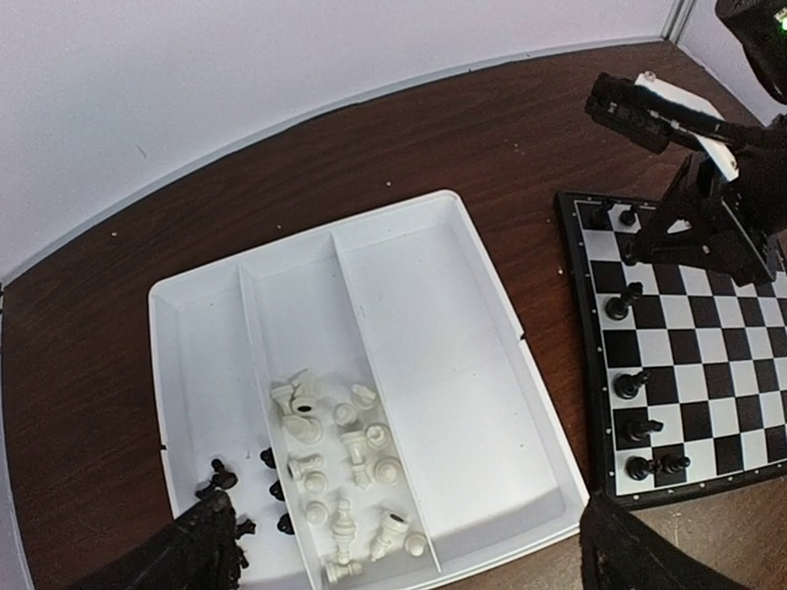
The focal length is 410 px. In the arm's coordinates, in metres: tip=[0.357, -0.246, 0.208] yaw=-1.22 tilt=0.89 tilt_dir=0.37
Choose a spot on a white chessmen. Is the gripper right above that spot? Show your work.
White chessmen: pixel (395, 525)
Spot straight below the gripper: (416, 507)
Gap right in the image ≈ -0.014 m
Gap up in the image ≈ -0.013 m
Image right, in the arm's axes = (cos(yaw), sin(yaw)) = (cos(-1.22), sin(-1.22)) = (0.344, -0.939)
Image up, in the arm's axes = (-sin(yaw), cos(yaw)) = (0.939, 0.344)
Move = gap right * image right + gap up * image up = -0.014 * (0.344, -0.939) + (-0.013) * (0.939, 0.344) = (-0.017, 0.009) m
New position = tip + move = (0.357, -0.246) + (-0.017, 0.009) = (0.340, -0.237) m
Length of the move = sqrt((-0.017)^2 + 0.009^2) = 0.019 m
Lined up (within 0.02 m)? 0.019 < 0.02, so yes
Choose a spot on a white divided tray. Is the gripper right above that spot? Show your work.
White divided tray: pixel (386, 300)
Spot straight below the gripper: (416, 507)
Gap right in the image ≈ -0.023 m
Gap up in the image ≈ 0.158 m
Image right, in the arm's axes = (cos(yaw), sin(yaw)) = (cos(-1.22), sin(-1.22)) = (0.344, -0.939)
Image up, in the arm's axes = (-sin(yaw), cos(yaw)) = (0.939, 0.344)
Move = gap right * image right + gap up * image up = -0.023 * (0.344, -0.939) + 0.158 * (0.939, 0.344) = (0.140, 0.076) m
New position = tip + move = (0.357, -0.246) + (0.140, 0.076) = (0.497, -0.170) m
Length of the move = sqrt(0.140^2 + 0.076^2) = 0.159 m
Lined up (within 0.02 m)? 0.159 >= 0.02, so no
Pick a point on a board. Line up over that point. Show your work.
Board: pixel (706, 337)
Spot straight below the gripper: (416, 507)
Gap right in the image ≈ 0.252 m
Gap up in the image ≈ 0.114 m
Image right, in the arm's axes = (cos(yaw), sin(yaw)) = (cos(-1.22), sin(-1.22)) = (0.344, -0.939)
Image up, in the arm's axes = (-sin(yaw), cos(yaw)) = (0.939, 0.344)
Move = gap right * image right + gap up * image up = 0.252 * (0.344, -0.939) + 0.114 * (0.939, 0.344) = (0.194, -0.197) m
New position = tip + move = (0.357, -0.246) + (0.194, -0.197) = (0.551, -0.443) m
Length of the move = sqrt(0.194^2 + (-0.197)^2) = 0.276 m
Lined up before moving (within 0.02 m)? 0.276 >= 0.02, so no
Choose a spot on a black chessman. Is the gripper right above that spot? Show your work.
Black chessman: pixel (619, 306)
Spot straight below the gripper: (416, 507)
Gap right in the image ≈ 0.162 m
Gap up in the image ≈ 0.141 m
Image right, in the arm's axes = (cos(yaw), sin(yaw)) = (cos(-1.22), sin(-1.22)) = (0.344, -0.939)
Image up, in the arm's axes = (-sin(yaw), cos(yaw)) = (0.939, 0.344)
Move = gap right * image right + gap up * image up = 0.162 * (0.344, -0.939) + 0.141 * (0.939, 0.344) = (0.188, -0.104) m
New position = tip + move = (0.357, -0.246) + (0.188, -0.104) = (0.545, -0.350) m
Length of the move = sqrt(0.188^2 + (-0.104)^2) = 0.215 m
Lined up (within 0.02 m)? 0.215 >= 0.02, so no
